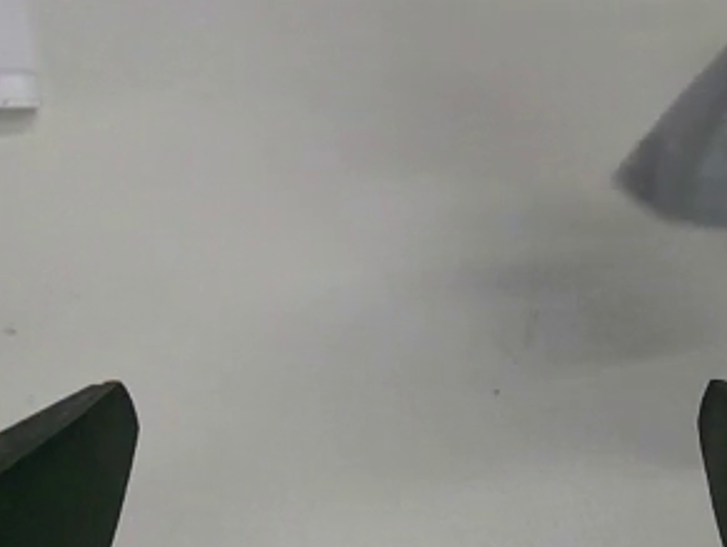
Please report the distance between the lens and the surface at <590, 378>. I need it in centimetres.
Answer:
46.7 cm
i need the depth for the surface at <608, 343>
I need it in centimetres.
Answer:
48.1 cm
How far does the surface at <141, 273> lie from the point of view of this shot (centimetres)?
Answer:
43.7 cm
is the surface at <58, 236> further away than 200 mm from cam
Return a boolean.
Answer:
True
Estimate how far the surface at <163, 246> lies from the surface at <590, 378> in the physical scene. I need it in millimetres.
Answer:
210 mm
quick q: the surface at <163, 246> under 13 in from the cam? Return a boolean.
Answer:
False
